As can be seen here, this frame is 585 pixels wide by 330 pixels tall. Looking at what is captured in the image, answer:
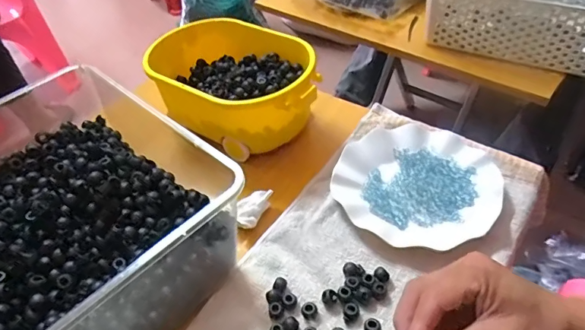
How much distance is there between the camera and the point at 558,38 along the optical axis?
0.630 meters

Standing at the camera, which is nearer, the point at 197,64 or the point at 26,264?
the point at 26,264

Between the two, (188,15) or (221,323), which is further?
(188,15)

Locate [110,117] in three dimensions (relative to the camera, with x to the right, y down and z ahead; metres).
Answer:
(-0.547, -0.143, 1.289)

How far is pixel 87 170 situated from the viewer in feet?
1.513

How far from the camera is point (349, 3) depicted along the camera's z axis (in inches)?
32.84

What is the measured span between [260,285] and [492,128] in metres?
0.982

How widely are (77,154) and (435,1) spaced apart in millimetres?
571

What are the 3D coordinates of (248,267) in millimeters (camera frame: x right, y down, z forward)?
(-47, 109, 457)

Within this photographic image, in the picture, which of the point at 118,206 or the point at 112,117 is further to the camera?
the point at 112,117

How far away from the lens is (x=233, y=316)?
422 mm

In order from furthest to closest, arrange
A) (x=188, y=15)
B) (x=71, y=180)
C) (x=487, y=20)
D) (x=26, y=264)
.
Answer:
1. (x=188, y=15)
2. (x=487, y=20)
3. (x=71, y=180)
4. (x=26, y=264)

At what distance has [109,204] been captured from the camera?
1.463 feet

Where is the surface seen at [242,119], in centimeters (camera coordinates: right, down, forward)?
(-6.0, -5.4, 51.5)

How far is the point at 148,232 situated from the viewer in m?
0.428

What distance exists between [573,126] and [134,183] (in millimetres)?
1141

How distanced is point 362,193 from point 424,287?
0.187 m

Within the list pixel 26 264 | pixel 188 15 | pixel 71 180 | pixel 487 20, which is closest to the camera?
pixel 26 264

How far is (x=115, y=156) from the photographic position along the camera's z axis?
490mm

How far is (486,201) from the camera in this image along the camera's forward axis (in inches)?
18.52

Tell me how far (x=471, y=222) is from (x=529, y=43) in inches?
14.15

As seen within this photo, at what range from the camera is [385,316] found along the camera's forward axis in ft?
1.333

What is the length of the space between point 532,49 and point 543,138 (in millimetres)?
579
